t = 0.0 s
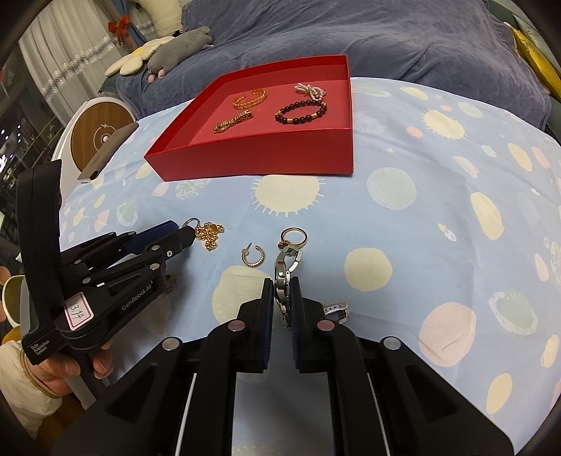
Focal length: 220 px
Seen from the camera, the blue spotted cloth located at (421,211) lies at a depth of 15.0 cm.
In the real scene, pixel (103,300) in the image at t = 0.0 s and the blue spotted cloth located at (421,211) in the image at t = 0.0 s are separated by 23.0 cm, point to point.
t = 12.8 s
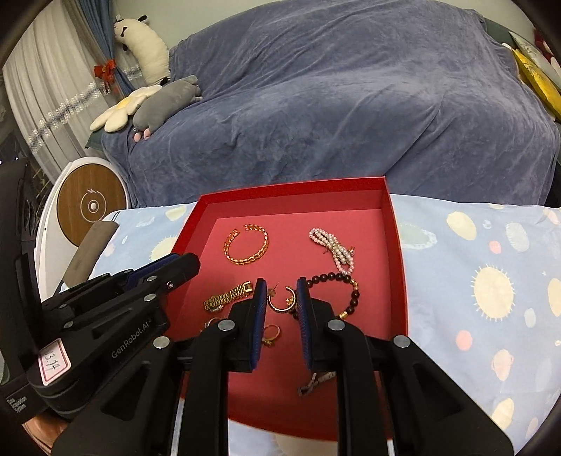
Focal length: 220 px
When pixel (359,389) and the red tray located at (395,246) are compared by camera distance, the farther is the red tray located at (395,246).
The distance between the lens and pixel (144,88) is 98.6 cm.
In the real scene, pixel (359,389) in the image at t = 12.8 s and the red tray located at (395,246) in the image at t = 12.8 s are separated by 15.0 cm, point to point.
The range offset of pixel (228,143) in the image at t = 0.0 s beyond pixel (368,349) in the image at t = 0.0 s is 11.3 cm.
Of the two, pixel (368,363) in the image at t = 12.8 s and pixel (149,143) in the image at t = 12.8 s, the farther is pixel (149,143) in the image at t = 12.8 s.
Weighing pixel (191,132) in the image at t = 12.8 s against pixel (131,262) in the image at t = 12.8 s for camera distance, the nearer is pixel (131,262) in the image at t = 12.8 s.
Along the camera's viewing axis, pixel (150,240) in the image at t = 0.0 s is 17.2 cm out.
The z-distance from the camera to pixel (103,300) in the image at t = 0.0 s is 8.4 cm.
